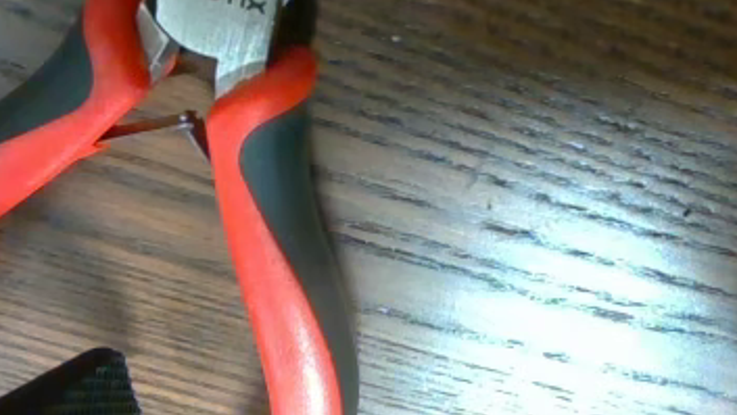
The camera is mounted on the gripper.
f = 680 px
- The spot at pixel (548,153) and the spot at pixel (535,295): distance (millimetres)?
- About 23 mm
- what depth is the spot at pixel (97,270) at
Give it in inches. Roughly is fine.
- About 4 in
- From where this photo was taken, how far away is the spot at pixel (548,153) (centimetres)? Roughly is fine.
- About 8 cm
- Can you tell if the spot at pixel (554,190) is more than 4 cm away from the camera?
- Yes
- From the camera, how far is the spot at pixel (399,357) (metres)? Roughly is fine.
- About 0.11 m
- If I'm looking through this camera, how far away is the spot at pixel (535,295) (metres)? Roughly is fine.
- About 0.10 m
